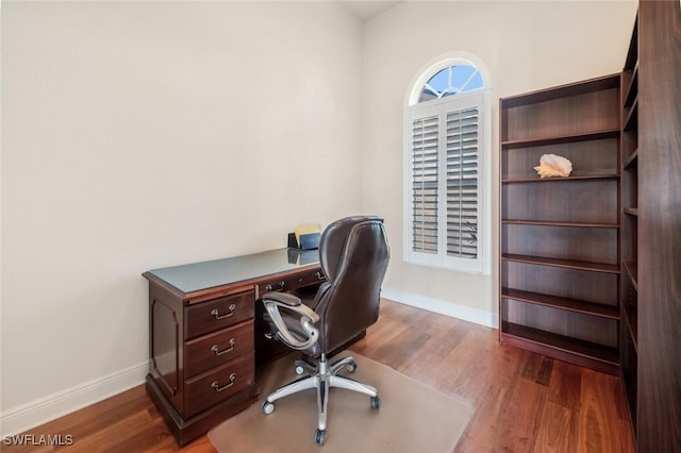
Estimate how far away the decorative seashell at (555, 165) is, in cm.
213.3
